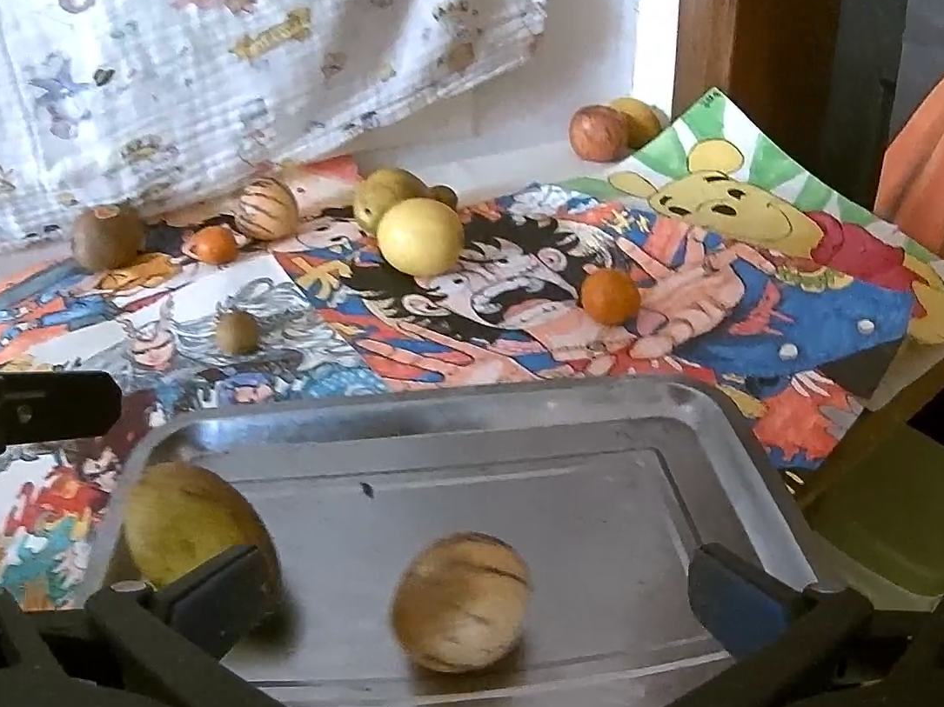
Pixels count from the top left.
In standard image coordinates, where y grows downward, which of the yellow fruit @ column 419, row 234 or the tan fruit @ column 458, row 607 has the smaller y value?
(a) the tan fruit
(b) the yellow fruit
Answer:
b
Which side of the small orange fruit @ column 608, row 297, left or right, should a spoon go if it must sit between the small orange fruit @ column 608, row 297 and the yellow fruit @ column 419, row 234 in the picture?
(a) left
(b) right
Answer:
a
